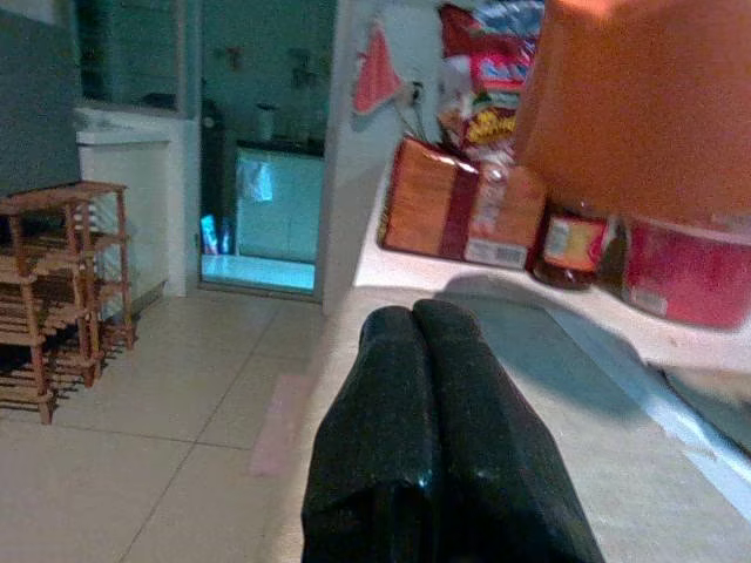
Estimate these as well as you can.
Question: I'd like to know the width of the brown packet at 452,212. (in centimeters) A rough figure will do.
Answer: About 10 centimeters across.

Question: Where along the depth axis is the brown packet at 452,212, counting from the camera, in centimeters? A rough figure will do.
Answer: 51 centimeters or so.

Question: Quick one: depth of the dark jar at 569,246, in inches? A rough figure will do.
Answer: Somewhere near 18 inches.

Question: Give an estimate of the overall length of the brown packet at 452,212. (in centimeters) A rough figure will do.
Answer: I'd guess 16 centimeters.

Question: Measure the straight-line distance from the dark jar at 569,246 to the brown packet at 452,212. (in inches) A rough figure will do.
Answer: Roughly 5 inches.

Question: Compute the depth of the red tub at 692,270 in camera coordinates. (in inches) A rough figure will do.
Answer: Roughly 16 inches.

